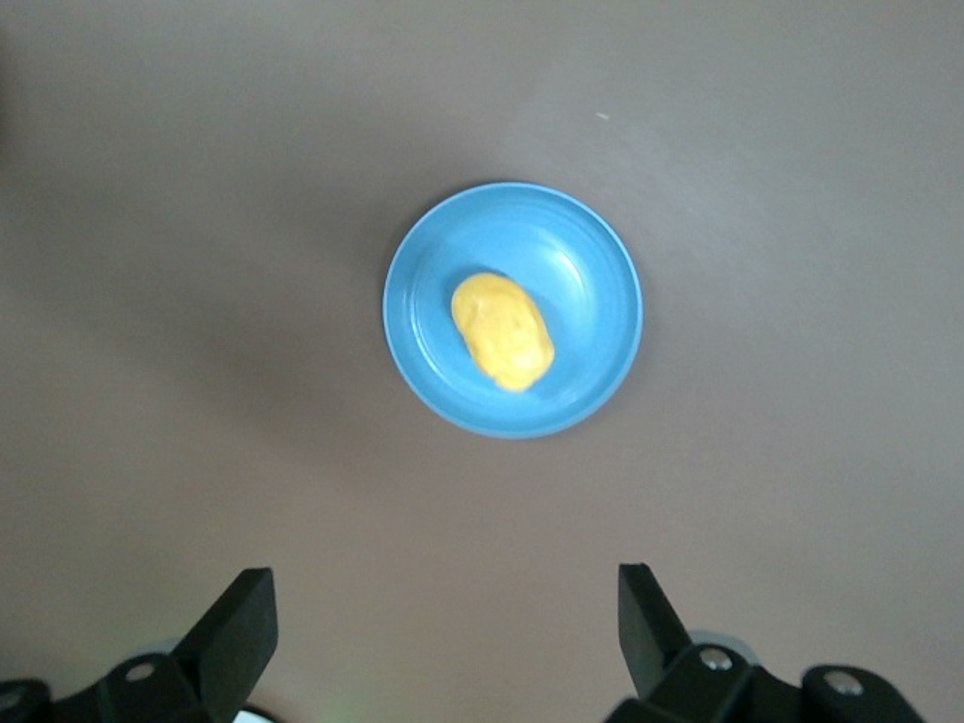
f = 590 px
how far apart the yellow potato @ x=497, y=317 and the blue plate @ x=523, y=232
70 millimetres

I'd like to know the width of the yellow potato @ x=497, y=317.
57 millimetres

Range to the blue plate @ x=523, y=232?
433 millimetres

